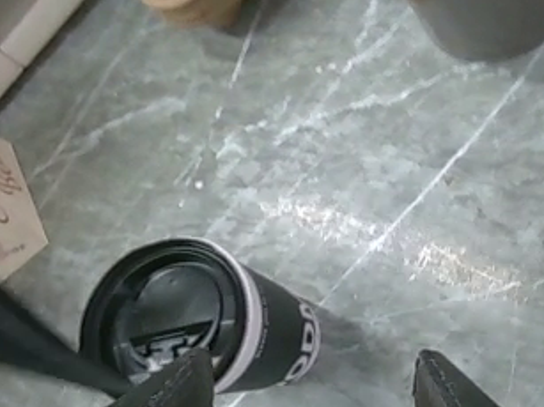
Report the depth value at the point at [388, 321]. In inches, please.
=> 16.7
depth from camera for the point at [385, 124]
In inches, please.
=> 18.3
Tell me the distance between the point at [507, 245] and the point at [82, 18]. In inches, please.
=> 16.9
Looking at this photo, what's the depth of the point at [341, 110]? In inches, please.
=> 19.1
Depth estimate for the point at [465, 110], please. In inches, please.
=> 17.3
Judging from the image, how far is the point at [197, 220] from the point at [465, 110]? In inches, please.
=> 8.2
